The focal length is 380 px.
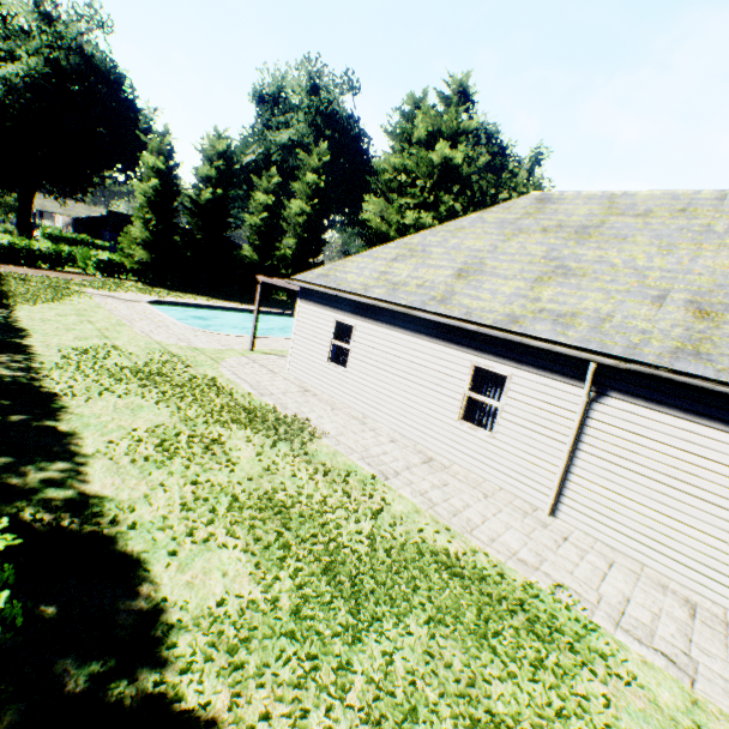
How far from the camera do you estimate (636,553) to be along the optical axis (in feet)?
22.8

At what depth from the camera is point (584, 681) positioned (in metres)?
4.39

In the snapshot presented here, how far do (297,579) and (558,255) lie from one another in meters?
9.30

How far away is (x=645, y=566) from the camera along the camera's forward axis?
684 cm

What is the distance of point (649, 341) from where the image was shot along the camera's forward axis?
690 cm

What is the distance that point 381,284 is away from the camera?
11.3 m

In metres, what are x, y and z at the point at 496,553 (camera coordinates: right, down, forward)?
(2.17, 3.09, 6.33)

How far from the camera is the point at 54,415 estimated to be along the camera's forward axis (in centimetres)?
772

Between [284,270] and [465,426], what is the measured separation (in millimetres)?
35559

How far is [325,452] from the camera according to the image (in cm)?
859

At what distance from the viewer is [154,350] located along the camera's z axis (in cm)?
1359

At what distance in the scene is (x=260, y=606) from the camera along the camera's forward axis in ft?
14.6

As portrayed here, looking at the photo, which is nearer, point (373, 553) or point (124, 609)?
point (124, 609)

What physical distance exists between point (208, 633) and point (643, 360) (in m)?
7.49

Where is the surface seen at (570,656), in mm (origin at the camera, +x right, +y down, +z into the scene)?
(2475, 3515, 4679)

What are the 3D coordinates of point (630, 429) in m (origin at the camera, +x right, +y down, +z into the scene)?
(4.78, 1.18, 6.97)

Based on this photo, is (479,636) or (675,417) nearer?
(479,636)

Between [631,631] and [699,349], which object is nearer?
[631,631]

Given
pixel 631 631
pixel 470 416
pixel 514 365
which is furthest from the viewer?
pixel 470 416

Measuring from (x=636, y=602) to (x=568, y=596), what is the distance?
1.14 metres

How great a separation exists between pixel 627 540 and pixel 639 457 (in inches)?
60.7

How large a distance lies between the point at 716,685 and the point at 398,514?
4382mm

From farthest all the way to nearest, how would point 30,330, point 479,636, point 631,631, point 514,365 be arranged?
point 30,330 > point 514,365 > point 631,631 > point 479,636
